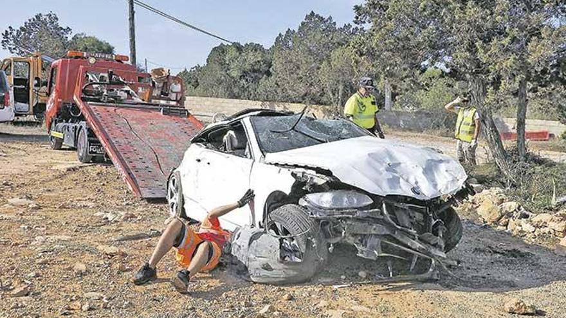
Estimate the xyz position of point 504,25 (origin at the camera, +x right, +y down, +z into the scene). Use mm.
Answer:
(4082, -2464, 10758)

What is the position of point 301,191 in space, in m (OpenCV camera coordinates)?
(0.16, 0.29, 5.11)

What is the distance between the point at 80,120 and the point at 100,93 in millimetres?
1307

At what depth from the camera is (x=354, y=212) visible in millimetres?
4633

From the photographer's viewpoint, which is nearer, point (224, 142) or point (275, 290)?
point (275, 290)

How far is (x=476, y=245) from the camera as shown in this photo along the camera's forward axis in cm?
680

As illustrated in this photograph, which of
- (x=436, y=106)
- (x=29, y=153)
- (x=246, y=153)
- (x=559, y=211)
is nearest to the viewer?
(x=246, y=153)

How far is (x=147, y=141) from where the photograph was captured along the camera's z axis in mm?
10742

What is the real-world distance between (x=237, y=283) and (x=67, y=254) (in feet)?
6.02

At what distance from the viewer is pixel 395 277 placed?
491cm

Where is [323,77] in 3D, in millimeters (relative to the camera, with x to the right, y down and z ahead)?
(2441, -4882, 34906)

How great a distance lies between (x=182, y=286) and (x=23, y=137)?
16.7 meters

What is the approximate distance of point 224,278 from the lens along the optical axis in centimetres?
509

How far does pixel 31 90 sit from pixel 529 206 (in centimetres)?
1626

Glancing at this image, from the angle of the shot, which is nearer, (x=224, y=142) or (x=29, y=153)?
(x=224, y=142)

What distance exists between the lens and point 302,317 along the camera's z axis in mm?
4250

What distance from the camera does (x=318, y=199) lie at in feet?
15.6

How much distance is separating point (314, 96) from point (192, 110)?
879 cm

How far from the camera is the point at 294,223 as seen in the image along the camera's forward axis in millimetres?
4789

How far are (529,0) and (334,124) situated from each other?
640 centimetres

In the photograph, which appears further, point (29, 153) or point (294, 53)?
point (294, 53)

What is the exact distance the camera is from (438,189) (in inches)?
196

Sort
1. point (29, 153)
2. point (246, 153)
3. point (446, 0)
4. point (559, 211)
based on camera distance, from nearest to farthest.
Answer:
point (246, 153)
point (559, 211)
point (446, 0)
point (29, 153)
